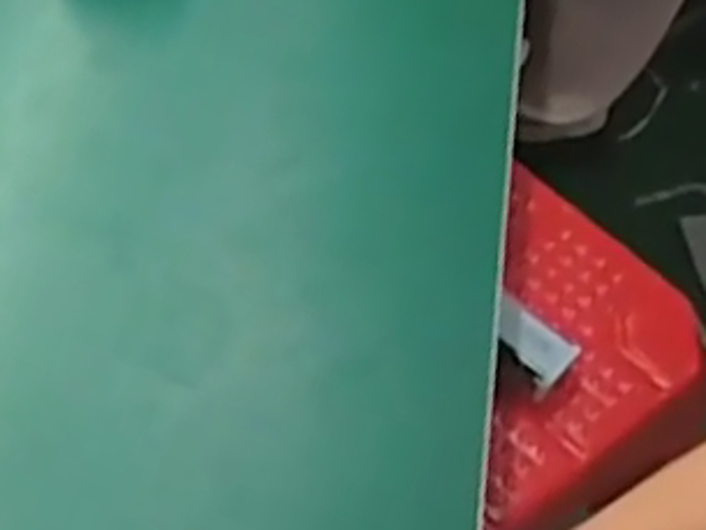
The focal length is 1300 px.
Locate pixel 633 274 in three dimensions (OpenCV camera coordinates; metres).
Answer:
(0.174, 0.005, 0.884)

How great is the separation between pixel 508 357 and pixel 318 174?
11.85 inches

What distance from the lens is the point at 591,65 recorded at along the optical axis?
4.728 feet

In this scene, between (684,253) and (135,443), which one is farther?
(684,253)

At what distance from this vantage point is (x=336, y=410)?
457mm

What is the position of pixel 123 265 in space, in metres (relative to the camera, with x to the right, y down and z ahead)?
(-0.088, 0.000, 0.496)

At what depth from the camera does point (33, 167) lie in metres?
0.52

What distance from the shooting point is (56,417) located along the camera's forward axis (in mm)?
456

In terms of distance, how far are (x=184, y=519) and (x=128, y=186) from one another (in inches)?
5.72

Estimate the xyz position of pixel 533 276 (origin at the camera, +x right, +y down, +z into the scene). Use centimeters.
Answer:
(11.2, 0.7, 87.5)

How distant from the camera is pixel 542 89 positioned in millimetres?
1446

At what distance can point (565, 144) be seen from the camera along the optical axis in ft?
5.13

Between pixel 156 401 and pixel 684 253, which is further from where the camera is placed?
pixel 684 253

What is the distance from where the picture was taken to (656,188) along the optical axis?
60.51 inches

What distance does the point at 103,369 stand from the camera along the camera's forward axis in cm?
46.5

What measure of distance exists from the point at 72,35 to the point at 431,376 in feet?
0.74

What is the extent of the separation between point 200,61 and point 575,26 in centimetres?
88.5

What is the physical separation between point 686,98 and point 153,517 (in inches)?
50.67

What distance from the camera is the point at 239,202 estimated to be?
0.53 metres
